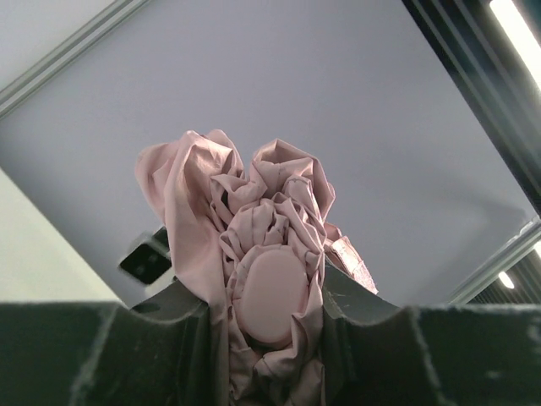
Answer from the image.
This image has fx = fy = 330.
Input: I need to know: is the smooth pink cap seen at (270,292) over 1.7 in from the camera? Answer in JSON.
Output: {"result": true}
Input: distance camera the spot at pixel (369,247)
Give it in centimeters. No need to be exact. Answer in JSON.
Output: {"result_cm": 82}
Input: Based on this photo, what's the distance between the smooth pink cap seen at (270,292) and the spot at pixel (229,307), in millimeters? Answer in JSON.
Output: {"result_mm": 12}
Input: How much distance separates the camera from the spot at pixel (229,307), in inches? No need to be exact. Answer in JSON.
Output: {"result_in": 3}
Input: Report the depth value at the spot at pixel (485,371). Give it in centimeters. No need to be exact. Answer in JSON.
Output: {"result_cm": 3}
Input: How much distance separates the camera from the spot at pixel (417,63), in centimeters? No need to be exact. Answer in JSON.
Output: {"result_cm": 78}
